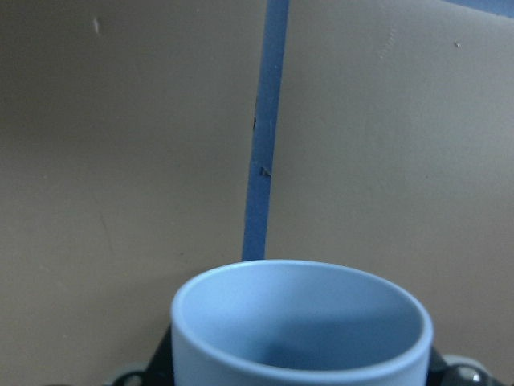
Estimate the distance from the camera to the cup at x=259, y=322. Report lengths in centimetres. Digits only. 13.6
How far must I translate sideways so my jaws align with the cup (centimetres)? 1.1 left
